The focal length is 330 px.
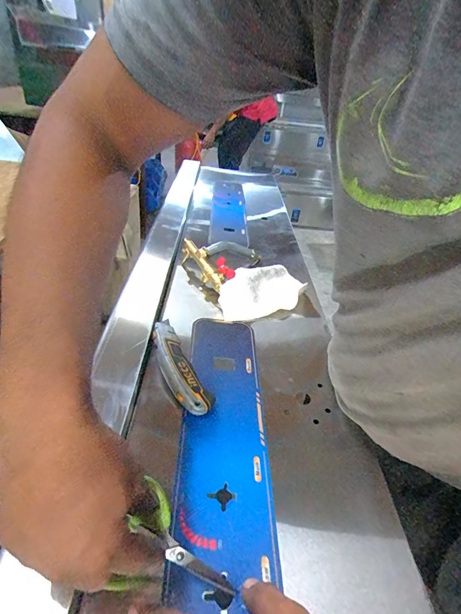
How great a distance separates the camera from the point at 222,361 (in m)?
0.48

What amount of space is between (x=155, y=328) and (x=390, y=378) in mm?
319

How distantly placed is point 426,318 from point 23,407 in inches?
10.21

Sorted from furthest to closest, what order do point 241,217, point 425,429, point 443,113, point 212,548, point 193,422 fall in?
point 241,217 → point 193,422 → point 212,548 → point 425,429 → point 443,113

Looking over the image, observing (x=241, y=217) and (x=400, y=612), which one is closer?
(x=400, y=612)

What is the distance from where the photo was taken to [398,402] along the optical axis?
0.27m

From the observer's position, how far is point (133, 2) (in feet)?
0.67

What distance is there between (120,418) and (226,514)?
146 millimetres

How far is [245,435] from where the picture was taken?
38.7cm

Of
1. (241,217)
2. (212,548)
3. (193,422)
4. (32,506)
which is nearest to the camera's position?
(32,506)

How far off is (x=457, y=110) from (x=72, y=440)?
0.854 feet

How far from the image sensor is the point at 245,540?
300mm

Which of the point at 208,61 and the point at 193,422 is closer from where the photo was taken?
the point at 208,61

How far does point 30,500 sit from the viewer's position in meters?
0.19

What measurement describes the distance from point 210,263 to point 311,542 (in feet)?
1.78

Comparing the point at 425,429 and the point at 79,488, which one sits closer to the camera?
the point at 79,488

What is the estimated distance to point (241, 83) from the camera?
0.751ft

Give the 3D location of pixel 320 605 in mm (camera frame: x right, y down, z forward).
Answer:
(146, 484, 535)

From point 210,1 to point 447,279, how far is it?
208 mm

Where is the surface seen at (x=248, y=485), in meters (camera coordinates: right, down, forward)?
(0.019, 0.183, 0.339)

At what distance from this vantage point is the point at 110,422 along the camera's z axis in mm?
355

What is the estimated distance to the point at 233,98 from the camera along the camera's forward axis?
23.3 centimetres

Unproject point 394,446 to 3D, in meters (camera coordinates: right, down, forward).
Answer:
(0.153, 0.130, 0.308)
